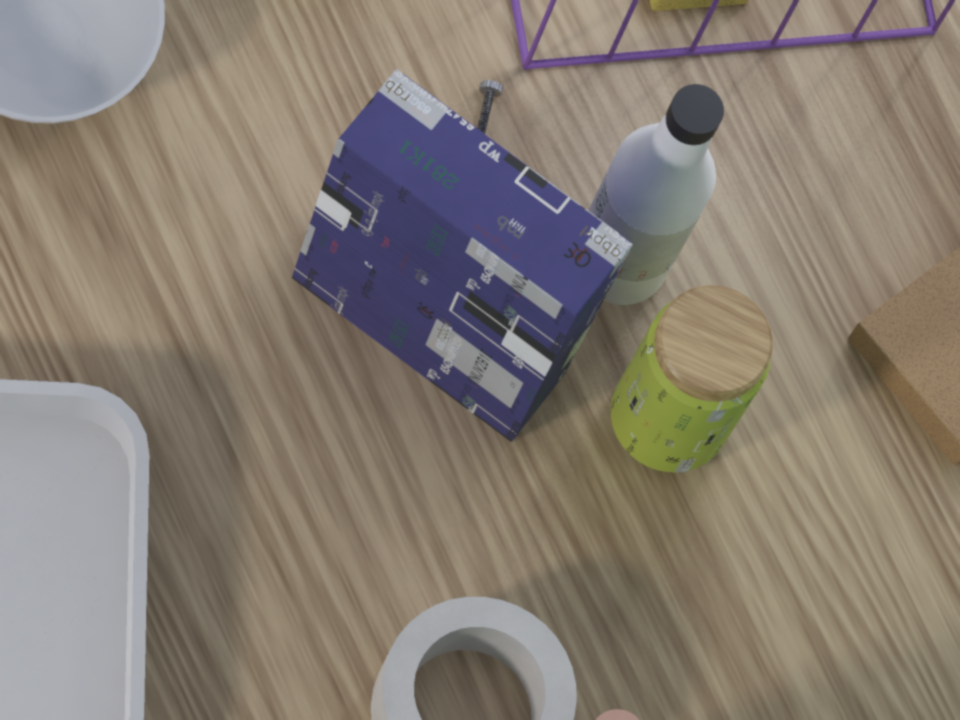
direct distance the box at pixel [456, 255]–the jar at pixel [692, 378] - 16 cm
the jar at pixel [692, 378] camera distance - 252 cm
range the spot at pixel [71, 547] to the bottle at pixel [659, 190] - 40 cm
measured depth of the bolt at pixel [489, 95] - 270 cm
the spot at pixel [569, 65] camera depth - 272 cm
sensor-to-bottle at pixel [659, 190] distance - 253 cm
